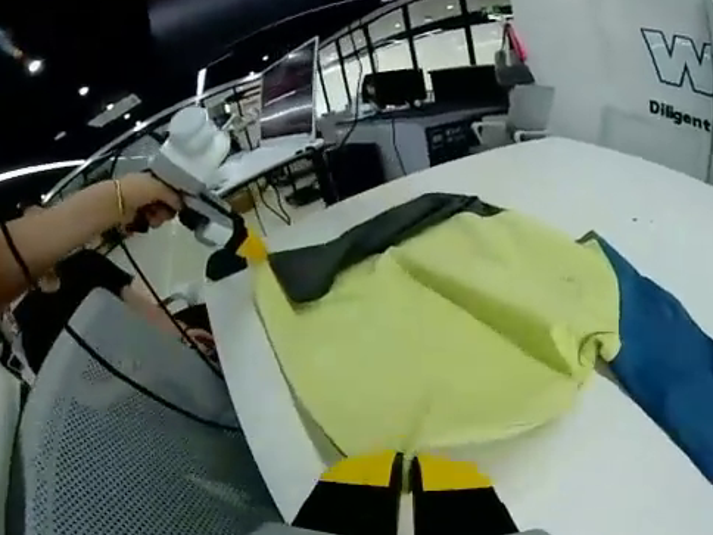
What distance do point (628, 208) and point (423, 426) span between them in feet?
1.695

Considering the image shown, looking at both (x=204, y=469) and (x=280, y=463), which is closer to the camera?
(x=204, y=469)

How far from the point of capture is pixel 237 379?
28.5 centimetres

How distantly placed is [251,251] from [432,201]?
26.7cm

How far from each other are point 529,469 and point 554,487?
22mm

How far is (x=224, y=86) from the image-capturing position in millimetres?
5076

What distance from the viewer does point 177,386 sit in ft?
0.762

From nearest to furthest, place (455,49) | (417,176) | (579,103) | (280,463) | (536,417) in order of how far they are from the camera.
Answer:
(536,417) < (280,463) < (417,176) < (579,103) < (455,49)

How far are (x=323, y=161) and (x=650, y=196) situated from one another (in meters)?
0.802

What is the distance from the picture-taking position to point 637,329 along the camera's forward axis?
0.616 ft

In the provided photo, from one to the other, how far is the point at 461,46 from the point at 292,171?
2730mm

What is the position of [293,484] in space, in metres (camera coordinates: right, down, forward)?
(-0.050, 0.151, 0.180)

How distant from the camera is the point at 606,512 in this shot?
0.095 m

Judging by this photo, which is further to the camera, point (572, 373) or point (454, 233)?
point (454, 233)

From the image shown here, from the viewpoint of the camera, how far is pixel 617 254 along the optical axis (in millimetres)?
260

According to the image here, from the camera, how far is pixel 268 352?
305 millimetres

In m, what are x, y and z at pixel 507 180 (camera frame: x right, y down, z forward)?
(0.295, -0.185, 0.558)

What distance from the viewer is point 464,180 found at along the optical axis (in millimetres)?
598

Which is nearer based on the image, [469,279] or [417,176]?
[469,279]

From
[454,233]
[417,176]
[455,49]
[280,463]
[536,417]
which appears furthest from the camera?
[455,49]

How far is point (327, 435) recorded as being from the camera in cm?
20.1

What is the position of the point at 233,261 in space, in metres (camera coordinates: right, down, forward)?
(-0.212, -0.015, 0.507)

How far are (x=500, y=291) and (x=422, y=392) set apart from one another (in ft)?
0.391
